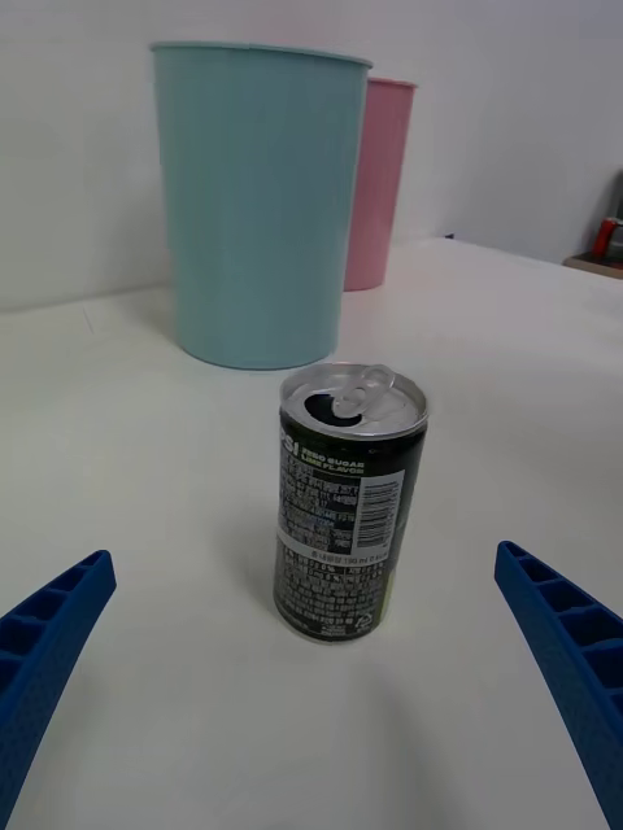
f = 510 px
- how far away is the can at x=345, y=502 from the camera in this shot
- 171 millimeters.
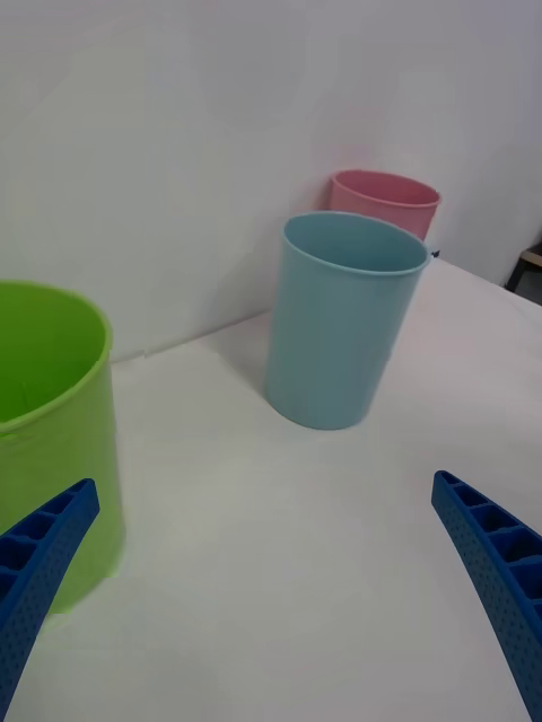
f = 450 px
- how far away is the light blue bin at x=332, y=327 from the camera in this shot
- 465 millimeters.
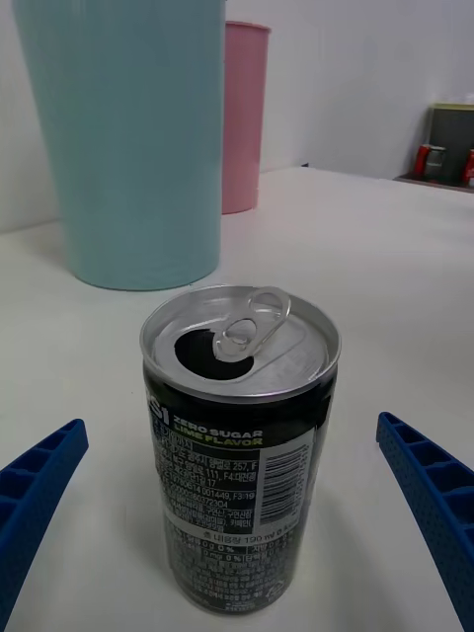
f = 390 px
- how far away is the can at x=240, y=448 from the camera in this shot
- 91 millimeters.
